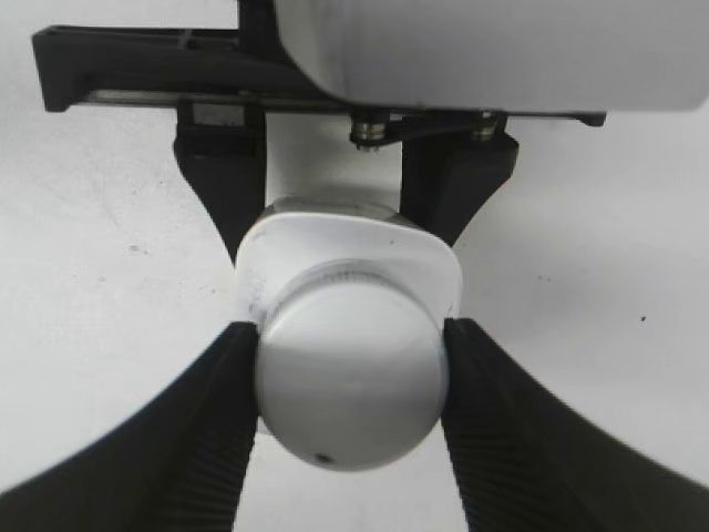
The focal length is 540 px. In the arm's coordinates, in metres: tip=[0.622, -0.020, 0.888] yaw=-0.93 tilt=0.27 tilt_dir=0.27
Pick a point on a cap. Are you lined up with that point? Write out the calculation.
Cap: at (348, 382)
Spot straight below the gripper: (351, 359)
Error right in the picture: about -0.003 m
Error up in the picture: about 0.005 m (as if seen from straight overhead; perspective puts the point's pixel below the landing spot)
Picture right, in the arm's axes = (cos(yaw), sin(yaw)) = (cos(-0.93), sin(-0.93)) = (0.598, -0.802)
Picture up, in the arm's axes = (-sin(yaw), cos(yaw)) = (0.802, 0.598)
Move = error right * picture right + error up * picture up = -0.003 * (0.598, -0.802) + 0.005 * (0.802, 0.598) = (0.002, 0.005) m
Goal = tip + move = (0.622, -0.020) + (0.002, 0.005) = (0.624, -0.015) m
Distance to move = sqrt(0.002^2 + 0.005^2) = 0.005 m
Lined up (within 0.02 m)? 0.005 < 0.02, so yes
